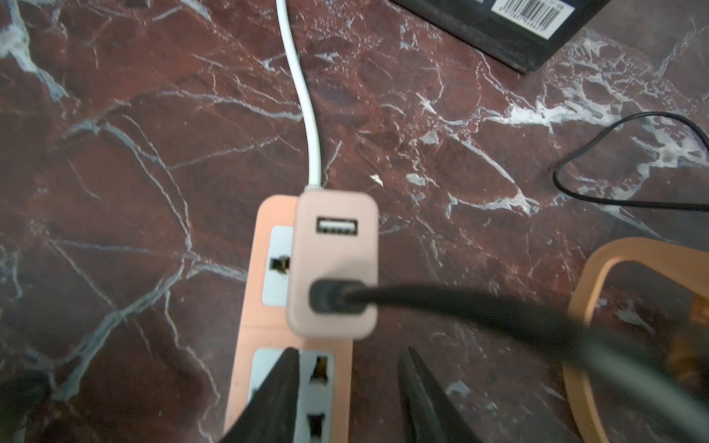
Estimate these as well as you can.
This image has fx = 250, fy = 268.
### How far forward until the jaws are level with the power strip at 267,336 (mm)? Answer in JSON.
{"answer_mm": 11}

### What's the straight-line gap from fingertip to the plug at 336,226 (mm)? Answer in JSON.
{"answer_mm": 53}

### Find the left/right offset of the power strip at 267,336 relative to the tips of the gripper. Report lengths in mm. Answer in JSON. Positive means right.
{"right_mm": -35}

